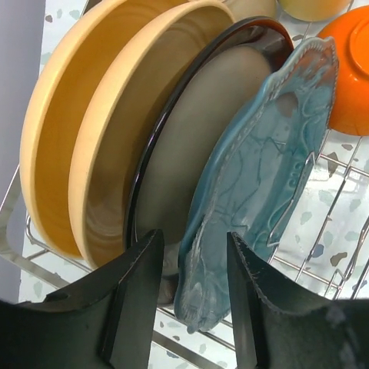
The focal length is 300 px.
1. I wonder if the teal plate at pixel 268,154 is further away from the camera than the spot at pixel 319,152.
No
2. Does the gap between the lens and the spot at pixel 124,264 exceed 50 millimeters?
Yes
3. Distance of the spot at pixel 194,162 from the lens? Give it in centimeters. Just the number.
15.6
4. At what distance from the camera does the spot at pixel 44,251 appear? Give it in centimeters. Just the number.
36.8
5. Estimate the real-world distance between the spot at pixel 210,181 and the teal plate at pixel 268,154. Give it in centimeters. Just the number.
9.5
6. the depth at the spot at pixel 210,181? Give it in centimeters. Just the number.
11.9
